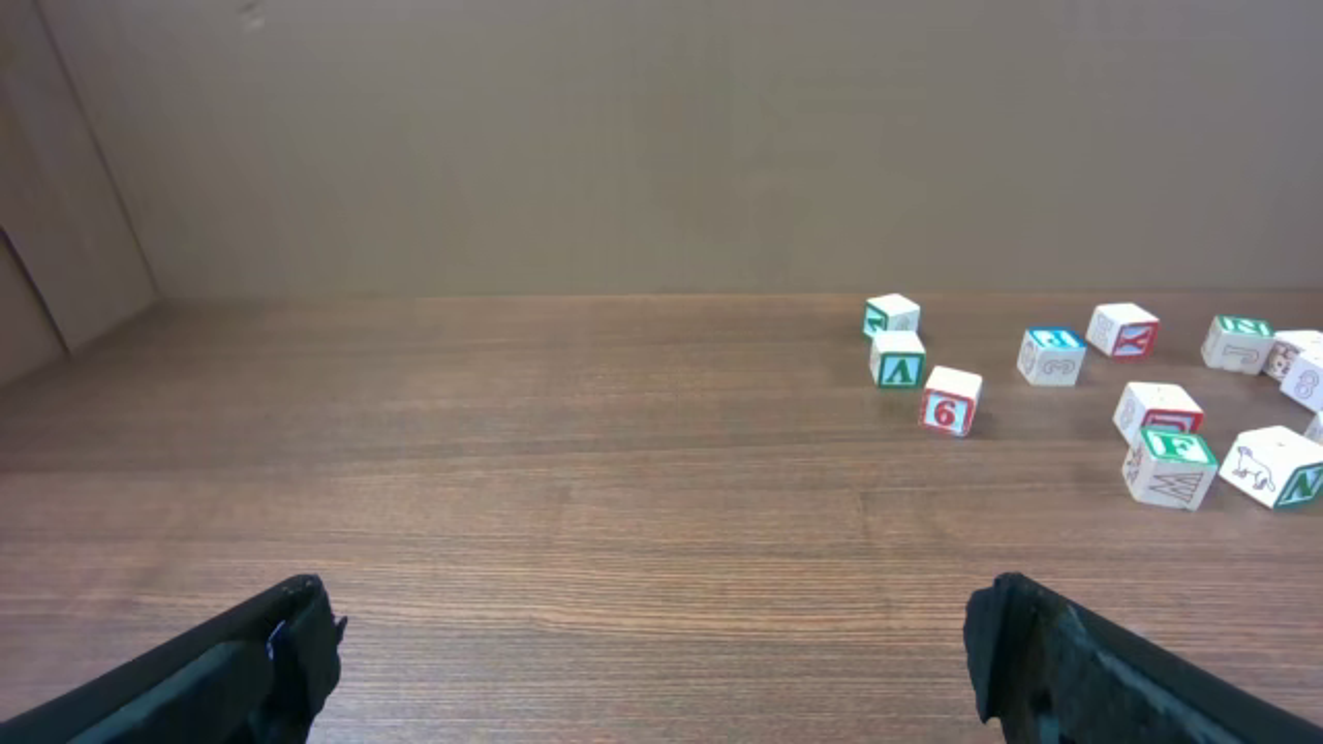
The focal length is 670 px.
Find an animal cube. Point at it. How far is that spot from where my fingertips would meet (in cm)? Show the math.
Where the fingertips would meet: at (657, 611), depth: about 9.5 cm
Animal cube: at (1168, 468), depth: about 34.5 cm
Ahead = object depth - fingertip depth = 34.5 - 9.5 = 25.0 cm
Right of the fingertips: about 26.3 cm
Down from the fingertips: about 1.5 cm
Straight-line distance = sqrt(ahead^2 + right^2 + down^2) = sqrt(25.0^2 + 26.3^2 + 1.5^2) = 36.3 cm
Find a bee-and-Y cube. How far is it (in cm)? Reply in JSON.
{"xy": [1154, 406], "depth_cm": 38.7}
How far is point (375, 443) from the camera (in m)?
0.428
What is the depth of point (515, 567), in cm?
33.2
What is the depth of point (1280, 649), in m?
0.279
